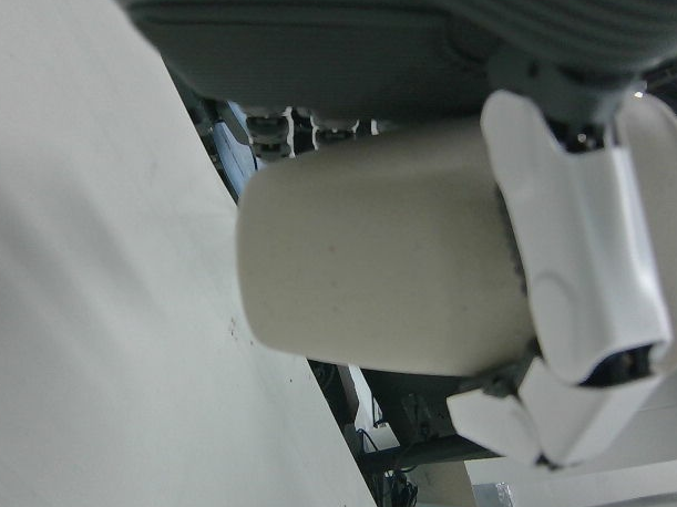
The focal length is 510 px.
- From where this photo was taken, how far away is the surface at (648,155)?
- The camera is 9.3 cm from the surface at (648,155).
- From where this photo was taken, how far away is the surface at (227,237)?
- The camera is 53.5 cm from the surface at (227,237).
- From where this photo was taken, how far away is the surface at (147,461)?
- The camera is 32.9 cm from the surface at (147,461).
- From where this photo was taken, how far away is the surface at (105,287)?
- The camera is 32.9 cm from the surface at (105,287).
- From where this photo was taken, how far away is the surface at (195,457)?
- The camera is 38.1 cm from the surface at (195,457).
- From where this photo was taken, how far away is the surface at (67,258)?
- The camera is 30.0 cm from the surface at (67,258).
